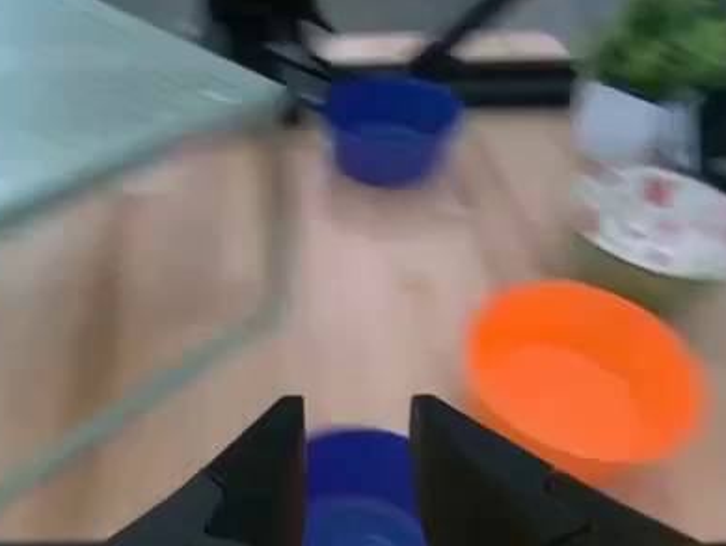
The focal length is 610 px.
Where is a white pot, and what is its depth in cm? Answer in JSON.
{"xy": [622, 122], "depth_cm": 47.9}
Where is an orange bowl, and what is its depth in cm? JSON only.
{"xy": [585, 382], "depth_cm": 35.1}
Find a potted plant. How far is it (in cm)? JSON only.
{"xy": [676, 49], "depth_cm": 42.4}
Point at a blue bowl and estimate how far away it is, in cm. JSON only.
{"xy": [389, 114], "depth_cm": 54.5}
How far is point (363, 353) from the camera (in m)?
0.37
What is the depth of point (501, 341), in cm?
35.7
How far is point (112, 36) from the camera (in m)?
0.33
